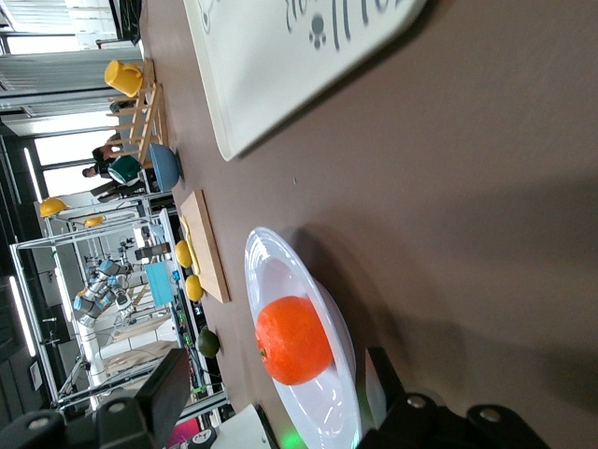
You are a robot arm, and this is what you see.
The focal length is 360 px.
Which one's nearer, the spot at pixel column 423, row 21 or the spot at pixel column 434, row 297? The spot at pixel column 423, row 21
Tell which is farther away: the spot at pixel column 266, row 350 or the spot at pixel column 113, row 424. The spot at pixel column 266, row 350
Quick one: depth of the spot at pixel column 456, row 284? About 17.4 centimetres
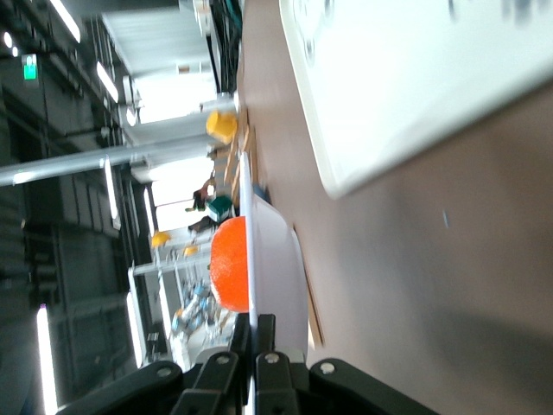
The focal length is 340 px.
Which one's nearer, the spot at pixel column 405, row 76 or the spot at pixel column 316, row 179? The spot at pixel column 405, row 76
Tell which is farther away: the spot at pixel column 470, row 157 or the spot at pixel column 209, row 143. The spot at pixel column 209, row 143
Quick one: depth of the spot at pixel column 274, row 175? About 76.6 centimetres
